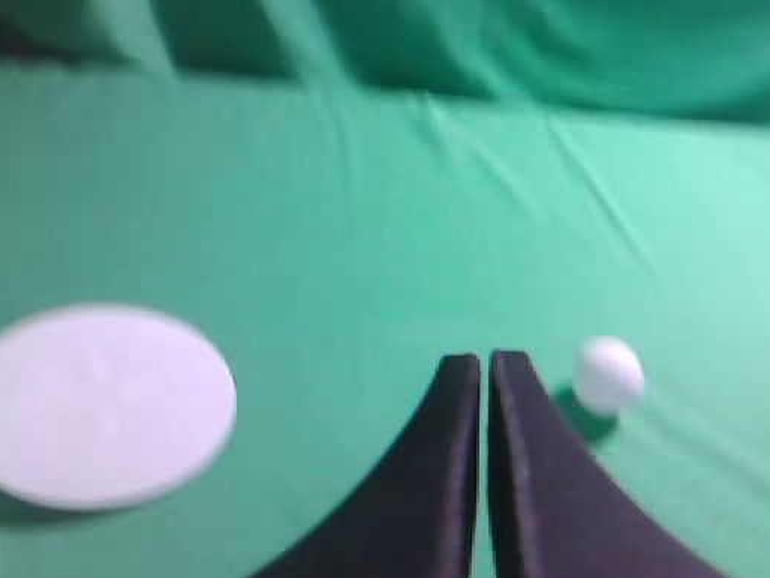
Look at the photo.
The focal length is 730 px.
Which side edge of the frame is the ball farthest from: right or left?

left

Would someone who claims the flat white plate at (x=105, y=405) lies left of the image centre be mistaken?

no

